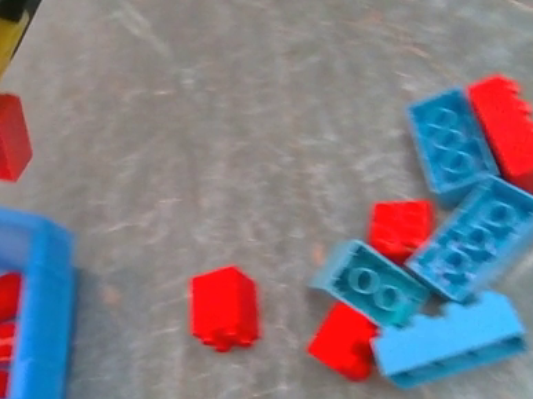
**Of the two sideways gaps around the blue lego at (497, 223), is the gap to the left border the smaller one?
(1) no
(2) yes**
1

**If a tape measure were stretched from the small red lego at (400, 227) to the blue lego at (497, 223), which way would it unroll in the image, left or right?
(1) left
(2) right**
2

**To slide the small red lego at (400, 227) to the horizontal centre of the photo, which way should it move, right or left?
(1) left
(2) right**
1

